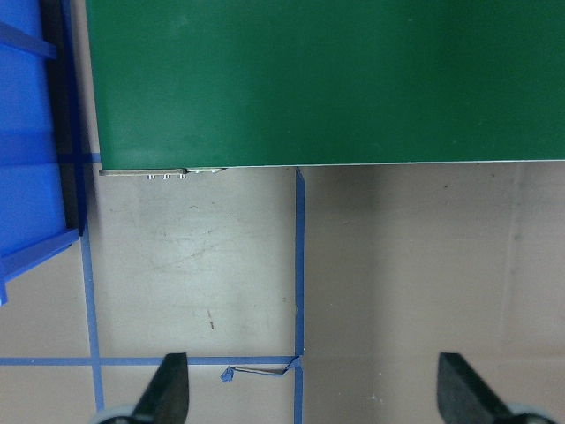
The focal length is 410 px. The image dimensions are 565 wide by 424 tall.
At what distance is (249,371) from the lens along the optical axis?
0.488 meters

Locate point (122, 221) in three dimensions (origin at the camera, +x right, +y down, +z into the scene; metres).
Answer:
(-0.180, 0.008, 0.455)

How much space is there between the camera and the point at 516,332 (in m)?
0.486

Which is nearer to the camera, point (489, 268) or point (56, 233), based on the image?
point (56, 233)

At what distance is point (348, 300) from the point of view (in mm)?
476

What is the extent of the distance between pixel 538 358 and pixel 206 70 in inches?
19.65

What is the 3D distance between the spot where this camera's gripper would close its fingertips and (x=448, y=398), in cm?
4.9

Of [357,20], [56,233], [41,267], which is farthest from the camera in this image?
[41,267]

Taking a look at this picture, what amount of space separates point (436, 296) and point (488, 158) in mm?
177

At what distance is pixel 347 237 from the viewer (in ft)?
1.516

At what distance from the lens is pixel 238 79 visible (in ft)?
1.199

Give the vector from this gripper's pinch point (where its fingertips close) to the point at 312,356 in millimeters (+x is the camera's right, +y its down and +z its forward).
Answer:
(20, 112, 327)

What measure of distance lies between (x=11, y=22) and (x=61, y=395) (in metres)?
0.410

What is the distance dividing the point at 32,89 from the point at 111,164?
114 millimetres

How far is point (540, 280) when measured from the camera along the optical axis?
47.5cm

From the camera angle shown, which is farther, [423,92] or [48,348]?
[48,348]

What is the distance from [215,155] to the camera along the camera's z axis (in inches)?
14.76

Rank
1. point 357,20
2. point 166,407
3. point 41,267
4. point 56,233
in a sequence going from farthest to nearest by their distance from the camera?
1. point 41,267
2. point 56,233
3. point 357,20
4. point 166,407

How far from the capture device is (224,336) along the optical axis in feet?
1.579

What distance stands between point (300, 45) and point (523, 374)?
46.1 cm

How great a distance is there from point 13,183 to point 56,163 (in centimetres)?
7.8

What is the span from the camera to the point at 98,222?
0.454m

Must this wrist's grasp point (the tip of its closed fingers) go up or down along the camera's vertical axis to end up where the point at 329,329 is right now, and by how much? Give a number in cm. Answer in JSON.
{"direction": "down", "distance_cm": 7.9}

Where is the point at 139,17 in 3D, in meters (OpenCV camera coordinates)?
(-0.126, -0.170, 0.353)

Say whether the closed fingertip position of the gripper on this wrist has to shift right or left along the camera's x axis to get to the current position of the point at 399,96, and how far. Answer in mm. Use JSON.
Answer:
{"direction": "right", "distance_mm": 91}

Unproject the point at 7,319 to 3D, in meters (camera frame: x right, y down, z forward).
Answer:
(-0.322, 0.123, 0.473)

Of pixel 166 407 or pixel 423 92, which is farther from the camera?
pixel 423 92
